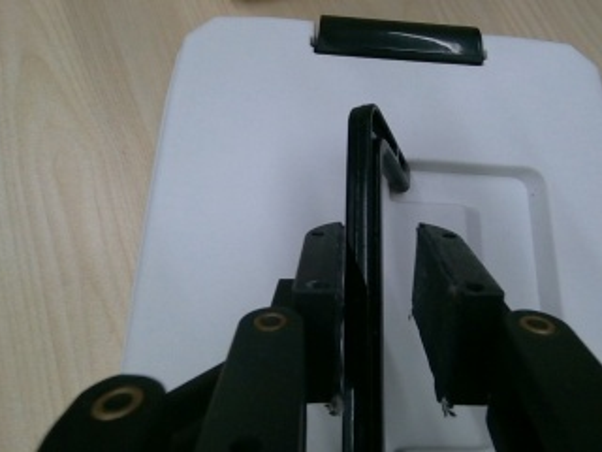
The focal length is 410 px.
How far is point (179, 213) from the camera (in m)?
0.136
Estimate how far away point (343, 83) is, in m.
0.154
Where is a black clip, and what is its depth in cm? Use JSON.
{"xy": [401, 38], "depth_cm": 16.0}
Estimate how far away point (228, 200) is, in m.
0.138
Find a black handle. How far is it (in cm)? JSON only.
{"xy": [367, 274], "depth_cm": 8.4}
